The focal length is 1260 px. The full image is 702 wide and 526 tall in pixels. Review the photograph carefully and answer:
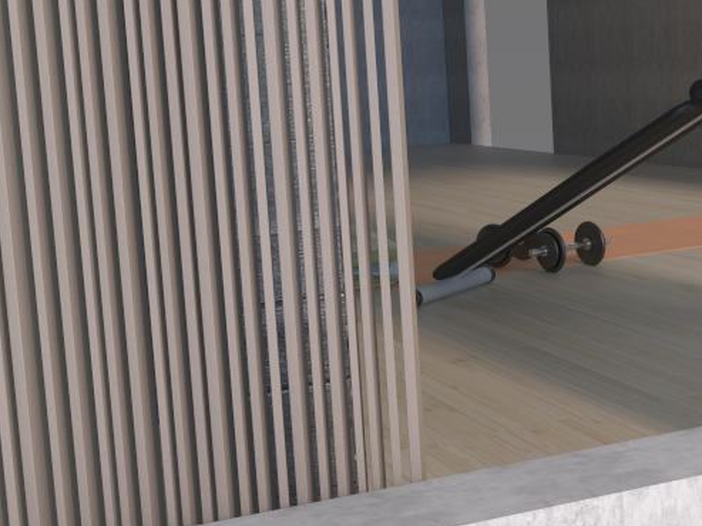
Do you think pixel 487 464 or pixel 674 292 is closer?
pixel 487 464

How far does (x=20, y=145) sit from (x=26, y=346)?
10.4 inches

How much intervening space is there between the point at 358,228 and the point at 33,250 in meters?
0.45

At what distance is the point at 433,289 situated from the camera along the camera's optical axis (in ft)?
14.4

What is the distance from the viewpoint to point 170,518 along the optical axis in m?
1.76

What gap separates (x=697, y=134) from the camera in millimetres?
8006

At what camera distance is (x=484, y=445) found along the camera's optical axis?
2840 millimetres

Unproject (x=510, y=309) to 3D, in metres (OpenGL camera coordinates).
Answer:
(0.53, -0.15, -4.24)

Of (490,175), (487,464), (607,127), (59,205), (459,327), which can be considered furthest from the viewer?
(607,127)

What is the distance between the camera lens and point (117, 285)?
1.73 metres

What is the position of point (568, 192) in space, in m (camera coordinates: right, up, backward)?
(0.69, 0.22, -3.98)

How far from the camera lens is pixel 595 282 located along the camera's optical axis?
181 inches

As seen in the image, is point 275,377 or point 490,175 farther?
point 490,175

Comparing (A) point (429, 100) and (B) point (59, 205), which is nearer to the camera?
(B) point (59, 205)

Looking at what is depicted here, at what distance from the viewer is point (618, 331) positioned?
382cm

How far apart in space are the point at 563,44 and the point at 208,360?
8056 mm

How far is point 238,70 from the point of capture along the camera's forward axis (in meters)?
1.73

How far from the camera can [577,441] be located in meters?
2.83

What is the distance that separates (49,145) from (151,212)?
0.16 meters

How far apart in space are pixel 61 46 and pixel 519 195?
576 cm

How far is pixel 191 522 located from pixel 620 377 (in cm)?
180

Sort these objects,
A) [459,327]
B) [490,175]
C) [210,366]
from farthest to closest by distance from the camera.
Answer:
1. [490,175]
2. [459,327]
3. [210,366]

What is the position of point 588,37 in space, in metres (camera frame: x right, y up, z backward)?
(1.72, 1.63, -9.05)
